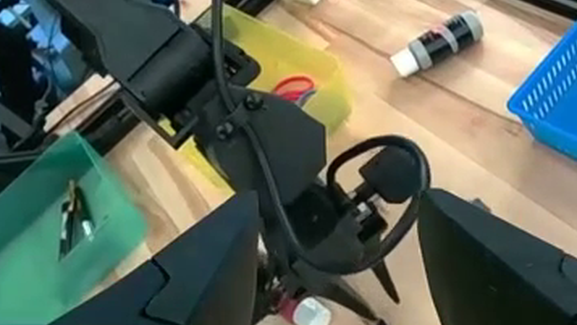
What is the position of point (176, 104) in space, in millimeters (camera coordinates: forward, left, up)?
(363, 77, 41)

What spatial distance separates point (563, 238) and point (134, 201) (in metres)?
0.485

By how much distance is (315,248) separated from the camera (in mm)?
341

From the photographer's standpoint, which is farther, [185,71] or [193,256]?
[185,71]

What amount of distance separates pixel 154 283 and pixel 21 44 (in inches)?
87.30

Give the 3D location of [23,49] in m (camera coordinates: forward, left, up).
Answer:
(1.998, 1.011, 0.434)

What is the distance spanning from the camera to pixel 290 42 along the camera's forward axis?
24.19 inches

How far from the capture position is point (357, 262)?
36.3cm

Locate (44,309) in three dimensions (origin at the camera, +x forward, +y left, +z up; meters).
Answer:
(0.623, 0.281, -0.169)

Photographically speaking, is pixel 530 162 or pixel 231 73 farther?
pixel 530 162

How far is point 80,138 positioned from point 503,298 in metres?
0.689

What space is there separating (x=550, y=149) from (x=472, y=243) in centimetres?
43.0

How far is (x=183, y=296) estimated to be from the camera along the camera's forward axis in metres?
0.066

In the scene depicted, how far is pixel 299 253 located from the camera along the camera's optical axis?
1.110 feet

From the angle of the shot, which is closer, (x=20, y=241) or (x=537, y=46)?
(x=537, y=46)

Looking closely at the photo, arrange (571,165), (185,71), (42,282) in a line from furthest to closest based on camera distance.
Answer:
(42,282)
(571,165)
(185,71)

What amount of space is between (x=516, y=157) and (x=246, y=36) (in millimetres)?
386

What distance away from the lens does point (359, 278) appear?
483 millimetres

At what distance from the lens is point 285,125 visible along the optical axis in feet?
1.056

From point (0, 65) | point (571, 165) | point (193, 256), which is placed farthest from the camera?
point (0, 65)

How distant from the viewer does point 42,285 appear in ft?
2.158

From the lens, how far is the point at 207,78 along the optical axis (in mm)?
361

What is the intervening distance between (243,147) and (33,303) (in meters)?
0.465
